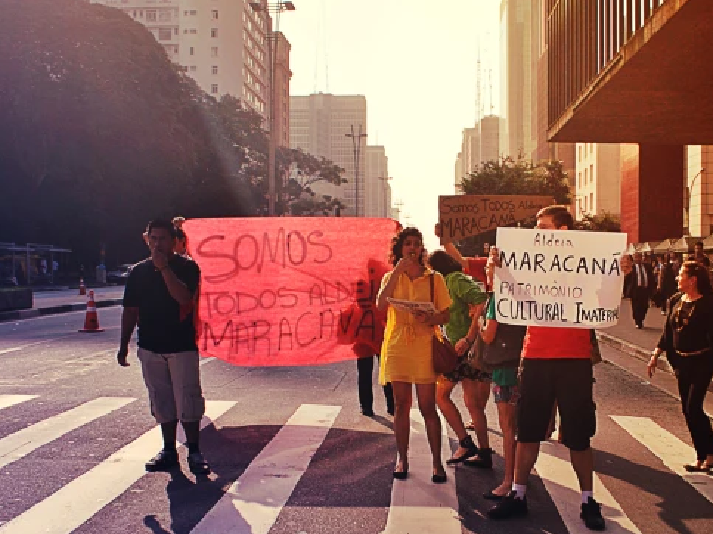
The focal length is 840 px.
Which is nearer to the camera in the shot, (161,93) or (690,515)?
(690,515)

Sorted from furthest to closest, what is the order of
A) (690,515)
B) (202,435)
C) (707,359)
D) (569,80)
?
(569,80) > (202,435) > (707,359) > (690,515)

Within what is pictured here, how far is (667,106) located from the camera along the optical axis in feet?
75.2

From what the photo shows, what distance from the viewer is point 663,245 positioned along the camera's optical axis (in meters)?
33.2

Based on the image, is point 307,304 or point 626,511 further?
point 307,304

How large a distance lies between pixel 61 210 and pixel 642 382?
4829cm

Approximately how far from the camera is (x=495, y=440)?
7.72 metres

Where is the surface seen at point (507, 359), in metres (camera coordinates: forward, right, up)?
(6.05, 1.10, -0.67)

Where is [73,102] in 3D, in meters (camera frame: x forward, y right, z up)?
(52.34, -17.02, 9.95)

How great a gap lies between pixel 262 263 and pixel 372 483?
3.43 m

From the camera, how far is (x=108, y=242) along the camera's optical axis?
62337mm

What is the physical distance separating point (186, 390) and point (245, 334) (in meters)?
2.22

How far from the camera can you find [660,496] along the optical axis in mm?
5836

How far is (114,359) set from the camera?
1333 centimetres

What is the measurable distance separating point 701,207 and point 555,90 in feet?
87.1

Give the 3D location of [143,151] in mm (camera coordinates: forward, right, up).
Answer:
(54894, -13474, 7394)

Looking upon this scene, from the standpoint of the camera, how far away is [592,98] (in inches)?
905

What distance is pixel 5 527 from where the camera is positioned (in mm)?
5227

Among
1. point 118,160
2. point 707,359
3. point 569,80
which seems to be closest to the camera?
point 707,359

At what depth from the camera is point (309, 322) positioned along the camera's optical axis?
29.2ft

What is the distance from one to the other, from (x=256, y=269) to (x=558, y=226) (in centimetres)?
421

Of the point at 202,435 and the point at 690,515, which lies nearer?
the point at 690,515

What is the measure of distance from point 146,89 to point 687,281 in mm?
54771
